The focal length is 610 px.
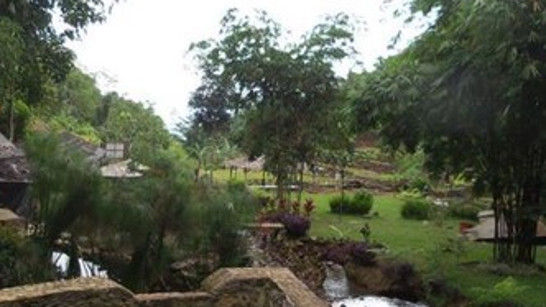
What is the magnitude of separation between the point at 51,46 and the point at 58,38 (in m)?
0.65

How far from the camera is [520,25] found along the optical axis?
34.7 ft

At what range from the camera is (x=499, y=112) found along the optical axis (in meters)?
11.4

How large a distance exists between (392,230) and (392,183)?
15.0 metres

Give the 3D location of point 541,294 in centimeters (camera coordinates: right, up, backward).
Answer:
(444, -234, -1034)

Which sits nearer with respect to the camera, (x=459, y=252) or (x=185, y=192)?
(x=185, y=192)

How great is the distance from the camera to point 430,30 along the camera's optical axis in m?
13.2

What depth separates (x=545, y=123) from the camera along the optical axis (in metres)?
11.4

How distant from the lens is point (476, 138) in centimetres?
1254

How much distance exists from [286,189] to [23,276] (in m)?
12.2

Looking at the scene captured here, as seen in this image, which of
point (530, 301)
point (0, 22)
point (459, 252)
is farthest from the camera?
point (0, 22)

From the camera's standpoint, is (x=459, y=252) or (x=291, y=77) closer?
(x=459, y=252)

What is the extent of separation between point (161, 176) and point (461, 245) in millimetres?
6895

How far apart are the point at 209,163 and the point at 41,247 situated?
21.9m

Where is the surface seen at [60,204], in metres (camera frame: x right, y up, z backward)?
(-3.81, -0.91, -10.73)

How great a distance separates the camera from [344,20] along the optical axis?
20605mm

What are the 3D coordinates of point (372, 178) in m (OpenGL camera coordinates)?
(5.50, -1.37, -34.17)

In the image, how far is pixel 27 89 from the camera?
2195 centimetres

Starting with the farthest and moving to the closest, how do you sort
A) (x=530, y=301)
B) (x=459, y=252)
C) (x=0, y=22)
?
(x=0, y=22), (x=459, y=252), (x=530, y=301)

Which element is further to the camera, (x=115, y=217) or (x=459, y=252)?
(x=459, y=252)

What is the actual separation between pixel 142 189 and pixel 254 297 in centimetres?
284

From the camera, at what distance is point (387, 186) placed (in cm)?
3195

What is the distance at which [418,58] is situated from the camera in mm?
13468
